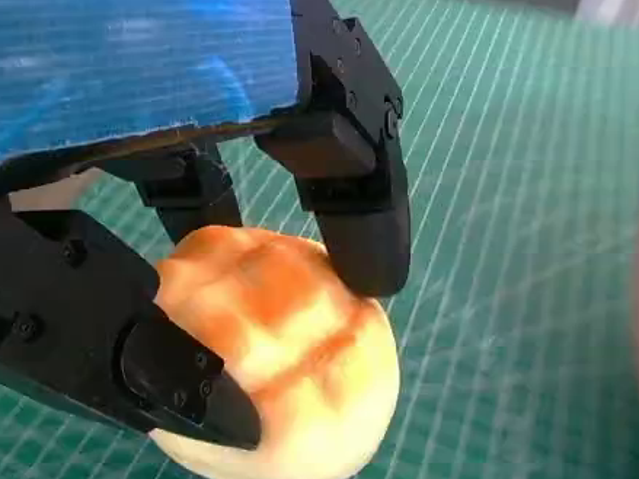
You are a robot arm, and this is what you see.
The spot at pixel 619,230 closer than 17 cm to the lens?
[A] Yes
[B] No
B
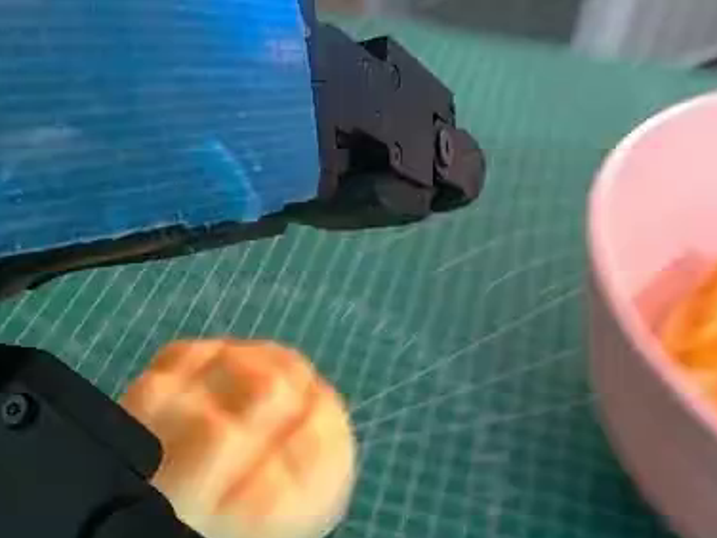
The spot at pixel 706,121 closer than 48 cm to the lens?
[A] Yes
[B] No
A
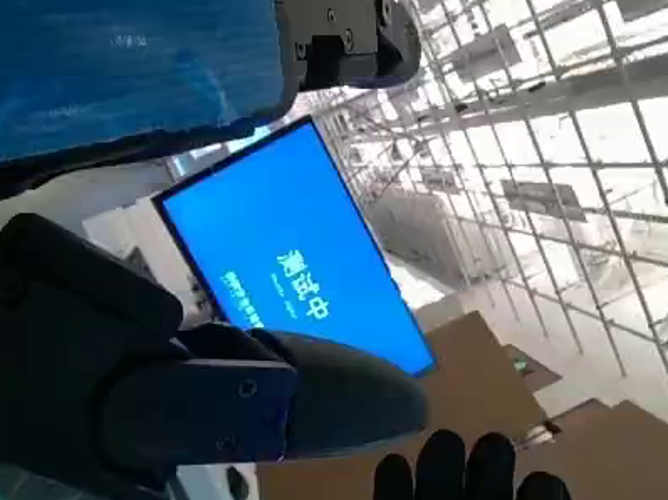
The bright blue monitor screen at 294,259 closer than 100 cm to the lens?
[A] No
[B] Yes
A
